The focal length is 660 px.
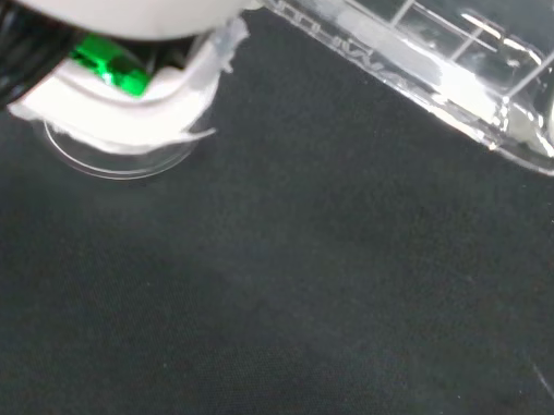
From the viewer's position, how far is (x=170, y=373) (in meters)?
0.208

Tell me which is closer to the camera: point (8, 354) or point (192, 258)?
point (8, 354)

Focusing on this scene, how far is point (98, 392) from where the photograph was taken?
0.202 metres

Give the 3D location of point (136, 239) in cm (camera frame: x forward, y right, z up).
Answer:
(22.3, -4.7, -1.1)

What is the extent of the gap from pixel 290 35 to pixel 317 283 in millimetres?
106

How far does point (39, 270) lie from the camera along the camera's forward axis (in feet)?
0.695

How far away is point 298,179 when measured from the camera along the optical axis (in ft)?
0.807

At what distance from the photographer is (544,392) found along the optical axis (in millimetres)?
234

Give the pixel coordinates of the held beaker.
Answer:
(443, 26)

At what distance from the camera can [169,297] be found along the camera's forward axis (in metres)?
0.218

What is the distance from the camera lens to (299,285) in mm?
229

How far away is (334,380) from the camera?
21.9 cm

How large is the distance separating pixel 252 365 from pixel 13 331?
0.242 ft

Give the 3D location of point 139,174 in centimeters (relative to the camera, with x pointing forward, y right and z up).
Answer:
(23.1, -4.8, 1.1)

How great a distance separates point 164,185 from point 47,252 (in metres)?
0.044

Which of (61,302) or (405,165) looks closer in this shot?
(61,302)

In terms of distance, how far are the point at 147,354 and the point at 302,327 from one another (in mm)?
51

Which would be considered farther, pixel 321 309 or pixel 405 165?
pixel 405 165

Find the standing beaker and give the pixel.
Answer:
(121, 155)
